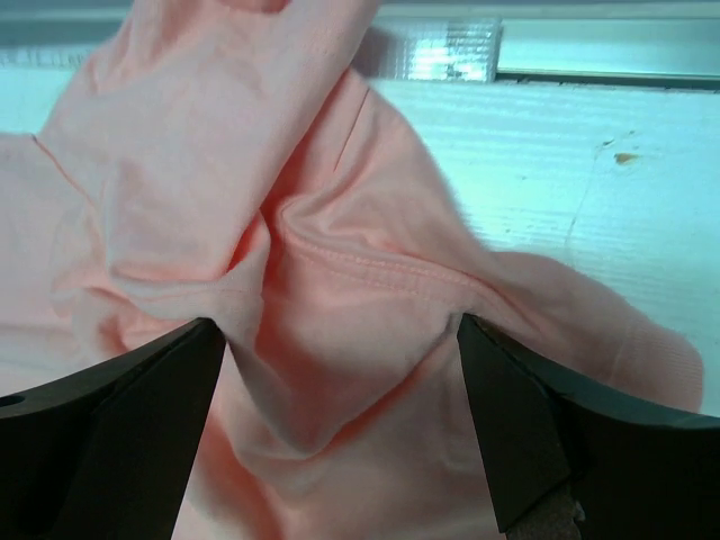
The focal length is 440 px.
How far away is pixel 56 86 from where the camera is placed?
8.57 inches

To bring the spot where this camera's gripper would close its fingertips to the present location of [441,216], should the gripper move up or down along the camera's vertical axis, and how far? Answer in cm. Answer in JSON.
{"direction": "up", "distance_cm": 3.6}

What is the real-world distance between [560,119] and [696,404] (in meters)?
0.096

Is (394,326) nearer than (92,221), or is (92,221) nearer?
(394,326)

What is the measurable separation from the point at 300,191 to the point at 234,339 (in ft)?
0.193

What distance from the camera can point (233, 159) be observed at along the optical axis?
6.35 inches

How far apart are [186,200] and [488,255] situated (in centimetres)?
11.2

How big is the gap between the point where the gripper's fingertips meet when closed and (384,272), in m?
0.023

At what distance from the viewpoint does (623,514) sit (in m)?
0.063

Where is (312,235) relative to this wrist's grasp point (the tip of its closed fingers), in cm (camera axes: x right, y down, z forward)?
(-1.1, -3.1, 0.8)

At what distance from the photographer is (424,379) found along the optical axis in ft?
0.487

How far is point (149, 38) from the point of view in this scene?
0.185m

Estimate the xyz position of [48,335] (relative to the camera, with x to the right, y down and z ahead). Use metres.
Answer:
(-0.145, 0.028, 0.203)

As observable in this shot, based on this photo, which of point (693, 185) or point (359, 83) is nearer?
point (693, 185)

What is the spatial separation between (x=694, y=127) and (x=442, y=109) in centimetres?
7.8

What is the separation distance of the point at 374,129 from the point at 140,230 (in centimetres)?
9.6

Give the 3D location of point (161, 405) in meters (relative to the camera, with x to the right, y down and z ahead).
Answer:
(-0.047, 0.030, 0.103)

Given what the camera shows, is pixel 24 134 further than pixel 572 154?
Yes

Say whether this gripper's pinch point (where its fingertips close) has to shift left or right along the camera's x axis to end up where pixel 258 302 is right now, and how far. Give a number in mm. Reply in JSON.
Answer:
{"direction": "left", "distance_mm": 28}

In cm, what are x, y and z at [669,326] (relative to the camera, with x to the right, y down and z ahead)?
(9.4, 1.5, 13.2)

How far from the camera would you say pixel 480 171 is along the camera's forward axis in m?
0.152

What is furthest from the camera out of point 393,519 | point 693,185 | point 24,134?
point 24,134

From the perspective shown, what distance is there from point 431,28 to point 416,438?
151 mm

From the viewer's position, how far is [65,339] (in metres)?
0.199

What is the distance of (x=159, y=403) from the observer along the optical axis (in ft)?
0.337

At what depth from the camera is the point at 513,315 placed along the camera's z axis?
0.138 m

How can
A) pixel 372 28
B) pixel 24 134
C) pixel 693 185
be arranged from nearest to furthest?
pixel 693 185 → pixel 372 28 → pixel 24 134
